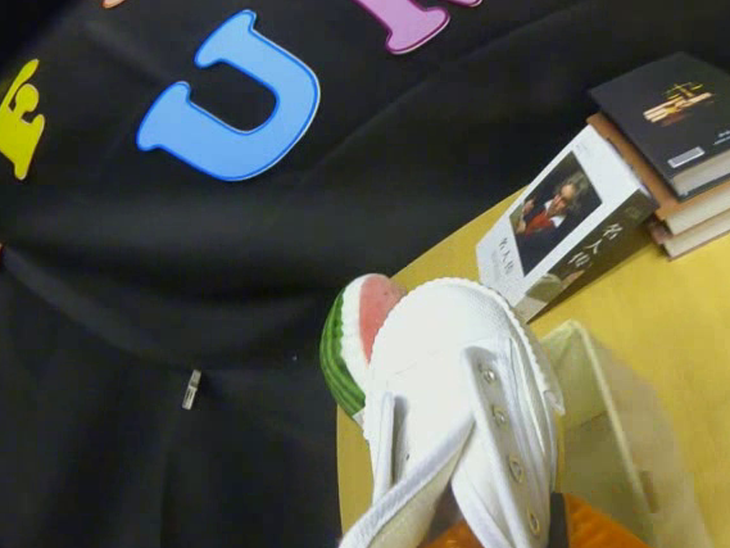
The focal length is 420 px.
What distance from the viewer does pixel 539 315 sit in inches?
19.47

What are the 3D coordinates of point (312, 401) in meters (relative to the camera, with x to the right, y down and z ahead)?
(-0.144, 0.337, 0.986)

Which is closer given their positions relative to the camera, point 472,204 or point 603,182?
point 603,182

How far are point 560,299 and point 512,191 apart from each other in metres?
0.360

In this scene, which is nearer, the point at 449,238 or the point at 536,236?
the point at 536,236

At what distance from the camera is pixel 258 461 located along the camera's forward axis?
0.926 m

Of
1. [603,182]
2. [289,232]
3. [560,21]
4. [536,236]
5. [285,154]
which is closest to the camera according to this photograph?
[603,182]

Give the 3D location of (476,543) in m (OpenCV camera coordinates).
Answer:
(0.023, 0.083, 0.089)

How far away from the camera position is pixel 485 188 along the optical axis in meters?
0.765

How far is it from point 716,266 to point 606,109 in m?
0.274

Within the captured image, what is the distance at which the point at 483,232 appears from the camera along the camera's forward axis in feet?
2.246

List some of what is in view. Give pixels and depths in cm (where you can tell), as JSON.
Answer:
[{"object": "book", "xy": [563, 221], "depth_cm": 42.2}, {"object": "watermelon-slice toy", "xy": [357, 339], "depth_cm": 55.9}, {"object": "clear storage box", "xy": [625, 445]}, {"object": "white canvas shoe", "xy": [465, 407]}]

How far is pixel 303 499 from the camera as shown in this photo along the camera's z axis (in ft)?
2.900

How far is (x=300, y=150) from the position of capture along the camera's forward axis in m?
0.734

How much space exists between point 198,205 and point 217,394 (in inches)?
20.64

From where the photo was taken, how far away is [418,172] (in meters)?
0.755

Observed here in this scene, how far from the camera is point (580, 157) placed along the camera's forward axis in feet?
1.442

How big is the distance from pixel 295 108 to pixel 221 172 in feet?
0.633
